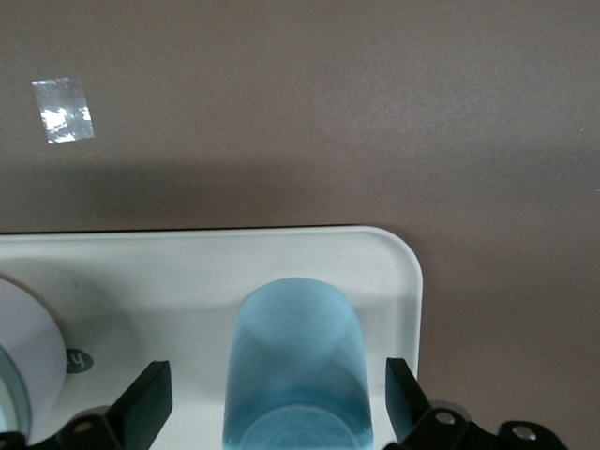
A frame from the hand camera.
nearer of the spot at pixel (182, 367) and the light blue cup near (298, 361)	light blue cup near (298, 361)
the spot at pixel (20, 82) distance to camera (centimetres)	17.8
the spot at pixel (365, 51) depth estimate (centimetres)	18.1
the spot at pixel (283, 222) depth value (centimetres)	19.8
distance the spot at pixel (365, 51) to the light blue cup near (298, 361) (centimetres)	15.0
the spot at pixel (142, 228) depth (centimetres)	19.6
